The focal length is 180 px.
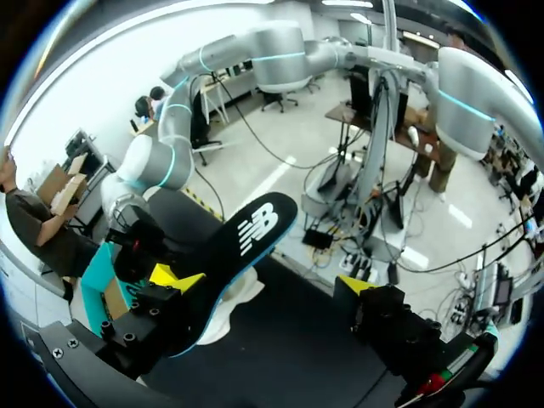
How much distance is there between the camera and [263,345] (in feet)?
1.236

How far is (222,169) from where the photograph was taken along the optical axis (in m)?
2.052

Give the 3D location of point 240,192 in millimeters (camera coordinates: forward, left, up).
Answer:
(1778, 315, 161)

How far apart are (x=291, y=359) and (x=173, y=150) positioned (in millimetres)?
598

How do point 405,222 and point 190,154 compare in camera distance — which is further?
point 405,222

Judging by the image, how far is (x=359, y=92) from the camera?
2.786ft

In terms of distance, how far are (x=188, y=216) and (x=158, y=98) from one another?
6.452 ft

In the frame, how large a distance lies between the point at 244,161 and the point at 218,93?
5.348ft

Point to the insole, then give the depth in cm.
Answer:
(242, 242), 17.6 cm

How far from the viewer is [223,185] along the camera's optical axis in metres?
1.878

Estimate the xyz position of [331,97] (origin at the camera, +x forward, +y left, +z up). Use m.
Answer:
(3.013, -1.215, 2.273)

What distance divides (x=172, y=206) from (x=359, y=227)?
1136 mm

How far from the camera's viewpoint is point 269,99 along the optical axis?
9.546 feet

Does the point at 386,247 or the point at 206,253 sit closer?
the point at 206,253

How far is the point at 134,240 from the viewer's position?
192 millimetres

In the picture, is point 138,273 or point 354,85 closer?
point 138,273

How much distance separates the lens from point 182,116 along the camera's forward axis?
409 mm

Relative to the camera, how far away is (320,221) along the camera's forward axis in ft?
4.123
